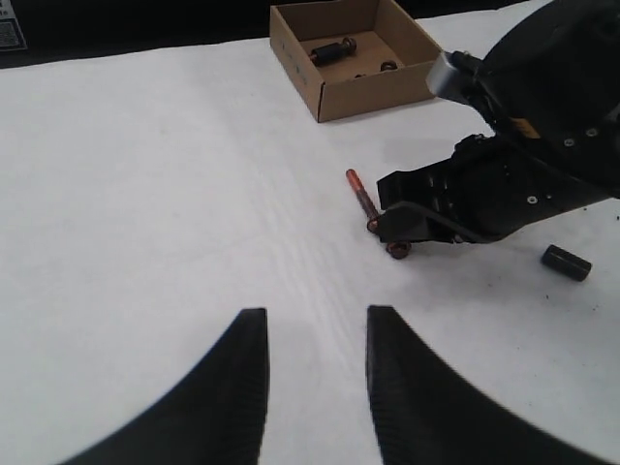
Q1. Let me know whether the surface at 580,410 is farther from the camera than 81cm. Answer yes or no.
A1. no

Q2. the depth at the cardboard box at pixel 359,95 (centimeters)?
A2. About 48.4cm from the camera.

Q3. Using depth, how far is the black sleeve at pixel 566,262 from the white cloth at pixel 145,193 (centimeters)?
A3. Straight line: 35.3cm.

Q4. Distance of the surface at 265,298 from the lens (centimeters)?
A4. I'd estimate 35.7cm.

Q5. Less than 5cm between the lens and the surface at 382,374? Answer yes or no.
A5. no

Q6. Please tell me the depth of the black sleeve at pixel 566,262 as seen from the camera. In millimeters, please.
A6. Around 389mm.

